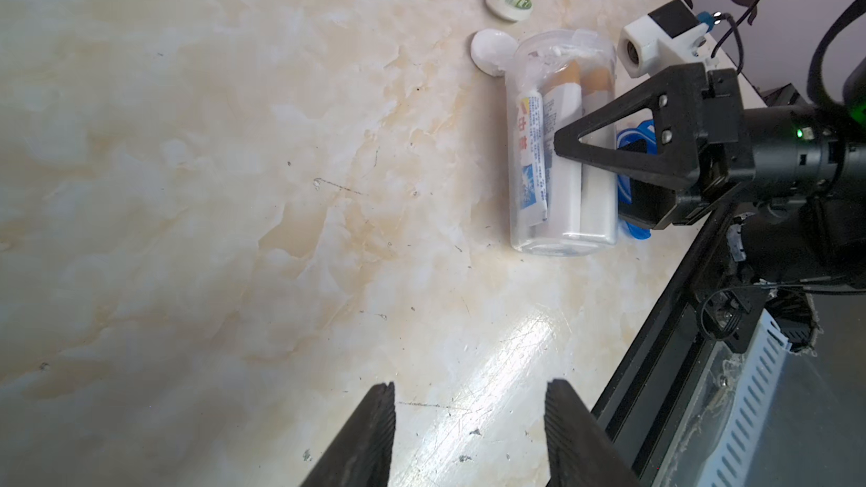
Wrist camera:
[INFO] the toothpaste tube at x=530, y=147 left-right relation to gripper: right
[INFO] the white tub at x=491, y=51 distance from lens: 31cm
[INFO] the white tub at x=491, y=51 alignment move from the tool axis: right: 2cm / up: 6cm
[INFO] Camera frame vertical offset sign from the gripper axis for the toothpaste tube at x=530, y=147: up
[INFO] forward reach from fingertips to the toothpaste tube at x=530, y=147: 17cm
